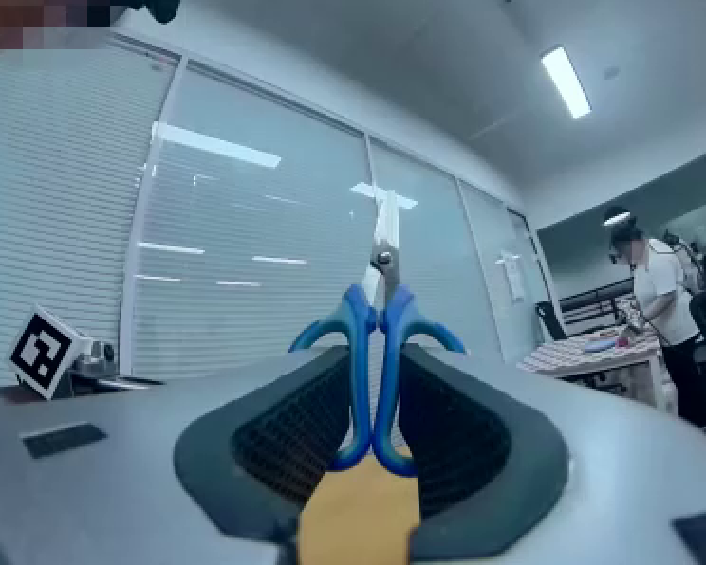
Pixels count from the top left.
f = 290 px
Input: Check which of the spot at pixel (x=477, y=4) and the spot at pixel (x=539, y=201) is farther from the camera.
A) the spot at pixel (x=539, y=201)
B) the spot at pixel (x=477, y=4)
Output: A)
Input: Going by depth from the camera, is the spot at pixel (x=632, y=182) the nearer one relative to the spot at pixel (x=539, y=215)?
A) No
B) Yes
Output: B)
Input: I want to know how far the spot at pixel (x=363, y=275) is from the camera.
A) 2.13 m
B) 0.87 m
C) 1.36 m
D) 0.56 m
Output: C)
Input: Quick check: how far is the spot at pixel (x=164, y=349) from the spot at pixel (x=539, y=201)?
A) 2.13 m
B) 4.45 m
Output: B)
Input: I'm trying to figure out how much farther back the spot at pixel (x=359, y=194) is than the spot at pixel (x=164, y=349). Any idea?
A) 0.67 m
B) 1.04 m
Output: A)
